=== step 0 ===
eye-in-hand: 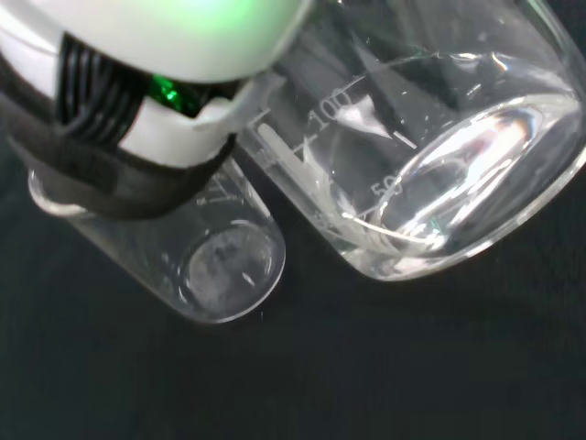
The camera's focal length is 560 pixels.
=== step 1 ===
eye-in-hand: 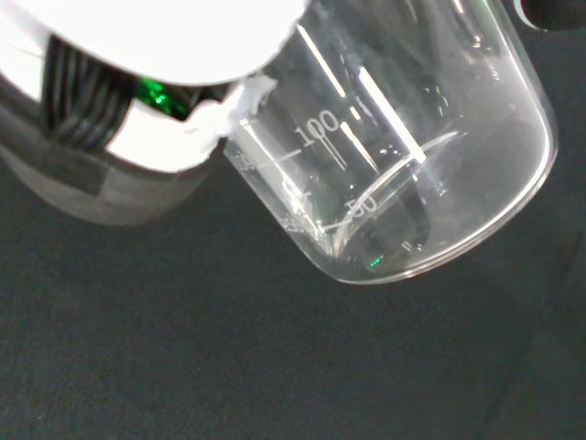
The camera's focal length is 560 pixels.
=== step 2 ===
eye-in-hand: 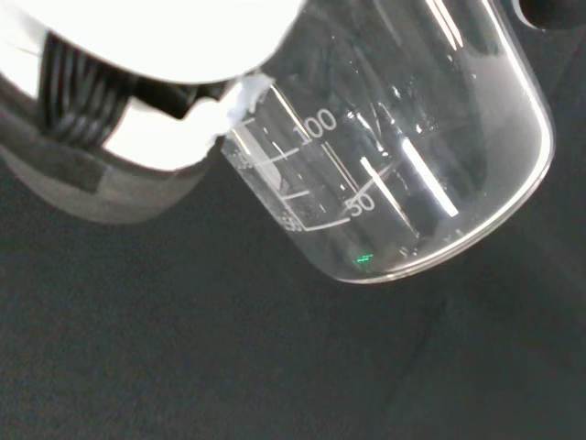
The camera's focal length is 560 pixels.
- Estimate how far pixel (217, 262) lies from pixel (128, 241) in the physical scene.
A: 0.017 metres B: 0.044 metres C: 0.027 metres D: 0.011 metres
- B
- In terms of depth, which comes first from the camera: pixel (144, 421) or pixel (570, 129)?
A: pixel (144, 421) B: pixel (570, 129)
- A
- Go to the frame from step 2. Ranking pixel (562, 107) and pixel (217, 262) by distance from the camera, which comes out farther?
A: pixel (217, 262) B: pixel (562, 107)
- B
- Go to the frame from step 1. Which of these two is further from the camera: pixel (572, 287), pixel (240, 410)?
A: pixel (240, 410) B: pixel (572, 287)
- B
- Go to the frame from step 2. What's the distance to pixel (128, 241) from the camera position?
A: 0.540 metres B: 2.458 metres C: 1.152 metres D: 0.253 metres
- D
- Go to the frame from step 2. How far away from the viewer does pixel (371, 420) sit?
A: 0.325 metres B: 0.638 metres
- A
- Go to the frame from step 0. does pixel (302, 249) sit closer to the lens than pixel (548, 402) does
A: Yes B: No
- B
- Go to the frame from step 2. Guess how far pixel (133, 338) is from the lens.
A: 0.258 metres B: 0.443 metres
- A
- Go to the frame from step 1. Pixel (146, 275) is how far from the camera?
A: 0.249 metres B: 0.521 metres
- A
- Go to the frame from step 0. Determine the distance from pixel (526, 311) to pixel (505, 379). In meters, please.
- 0.029 metres.
